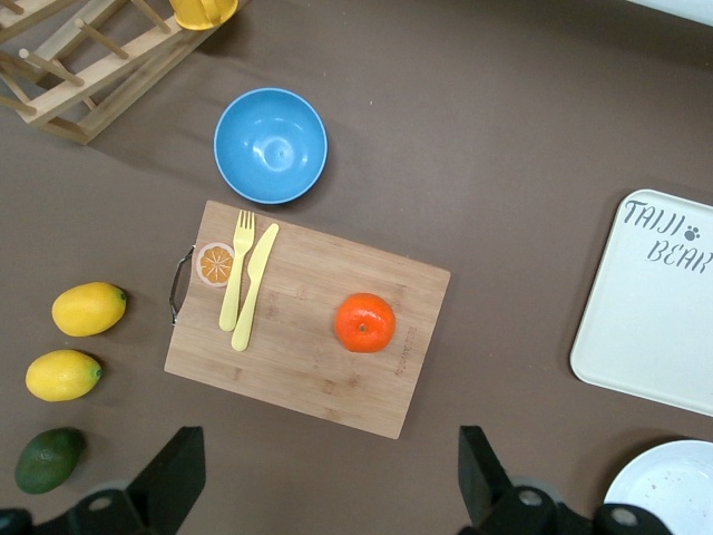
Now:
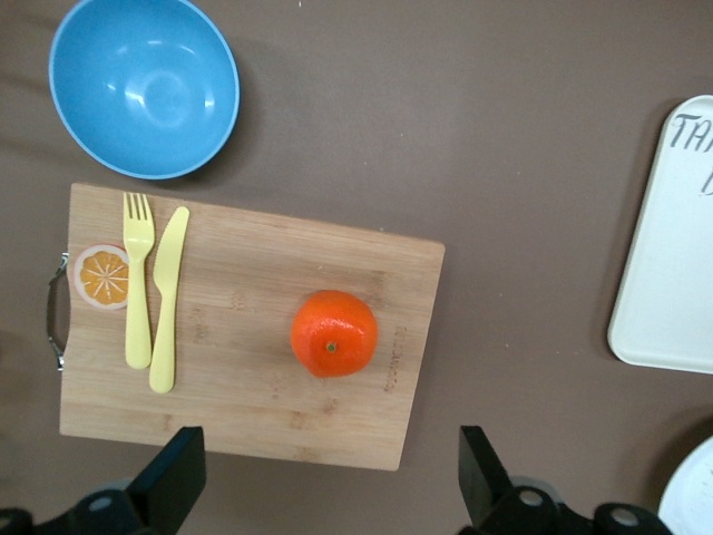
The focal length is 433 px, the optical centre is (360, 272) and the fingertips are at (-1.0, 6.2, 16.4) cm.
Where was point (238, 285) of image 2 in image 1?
[303, 282]
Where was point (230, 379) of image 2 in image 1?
[286, 348]
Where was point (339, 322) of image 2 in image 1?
[370, 312]
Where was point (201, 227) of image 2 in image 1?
[284, 239]
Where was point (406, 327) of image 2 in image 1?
[416, 328]
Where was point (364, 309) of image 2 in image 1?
[388, 308]
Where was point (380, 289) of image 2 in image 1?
[401, 298]
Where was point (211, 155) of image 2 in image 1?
[301, 192]
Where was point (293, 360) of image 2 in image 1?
[332, 340]
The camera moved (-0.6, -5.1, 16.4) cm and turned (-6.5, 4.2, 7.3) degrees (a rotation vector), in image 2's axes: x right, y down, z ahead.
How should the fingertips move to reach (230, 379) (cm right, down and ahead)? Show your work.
Match in image 1: (286, 348)
Lens distortion: small
Corrected for the turn = (286, 348) rotated by (6.5, -4.2, -7.3) degrees = (261, 310)
Disparity in y = 310 - 379 = -69 px
Pixels from centre = 310 - 272 = 38 px
Depth = (focal length · move down - pixels from centre · move ahead) / disparity = (433 · (-5.1) - 38 · 16.4) / (-69) = (-2208.3 - 623.2) / (-69) = -2831.5 / (-69) = 41.0 cm
Right of the camera = (x - centre x) · depth / focal length = (230 - 360) · 41.0 / 433 = -12.3 cm
Down from the camera = (y - centre y) · depth / focal length = (379 - 272) · 41.0 / 433 = 10.1 cm
From the fingertips = (right, down, depth) - fingertips = (-12.3, 10.1, 41.0) - (-1.0, 6.2, 16.4) = (-11.3, 3.9, 24.6) cm
Between the fingers? no
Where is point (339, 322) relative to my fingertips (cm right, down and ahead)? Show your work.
Match in image 1: (370, 312)
Lens distortion: small
Corrected for the turn = (370, 312) rotated by (6.5, -4.2, -7.3) degrees = (340, 263)
Disparity in y = 263 - 322 = -59 px
Pixels from centre = 263 - 272 = -9 px
Depth = (focal length · move down - pixels from centre · move ahead) / disparity = (433 · (-5.1) - (-9) · 16.4) / (-59) = (-2208.3 - (-147.6)) / (-59) = -2060.7 / (-59) = 34.9 cm
Right of the camera = (x - centre x) · depth / focal length = (339 - 360) · 34.9 / 433 = -1.7 cm
Down from the camera = (y - centre y) · depth / focal length = (322 - 272) · 34.9 / 433 = 4.0 cm
From the fingertips = (right, down, depth) - fingertips = (-1.7, 4.0, 34.9) - (-1.0, 6.2, 16.4) = (-0.7, -2.2, 18.5) cm
Between the fingers? no
